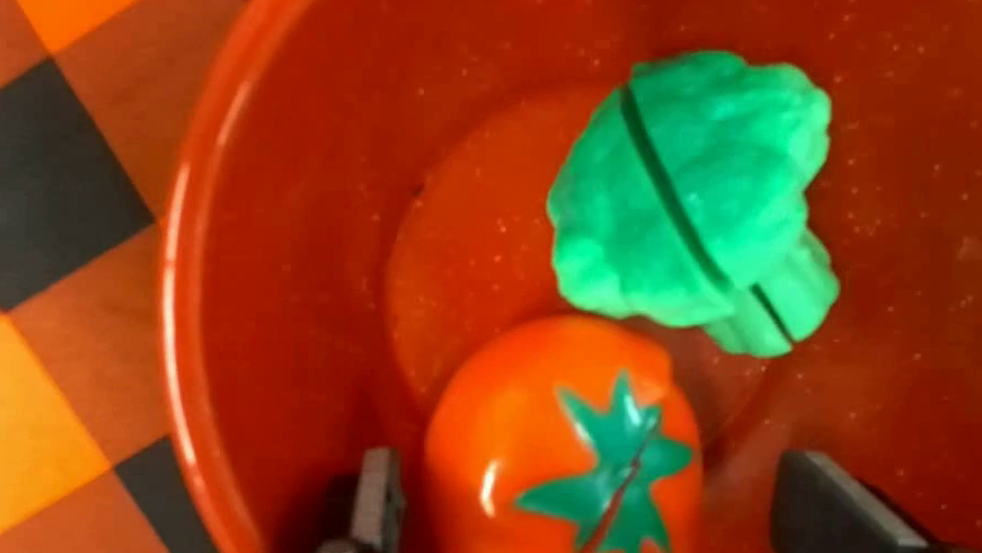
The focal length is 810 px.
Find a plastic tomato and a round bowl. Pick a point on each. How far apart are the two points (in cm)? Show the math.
Plastic tomato: at (498, 474), depth ≈ 15.5 cm
Round bowl: at (180, 284), depth ≈ 14.0 cm
Gap in the image plane ≈ 6.5 cm
Depth gap = 15.5 - 14.0 = 1.5 cm
Distance = √(gap in the image plane² + depth gap²) = √(6.5² + 1.5²) = 6.7 cm
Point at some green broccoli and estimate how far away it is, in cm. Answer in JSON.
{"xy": [688, 183], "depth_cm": 13.1}
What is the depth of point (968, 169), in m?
0.142
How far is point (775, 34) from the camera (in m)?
0.152
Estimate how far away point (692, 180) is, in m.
0.131
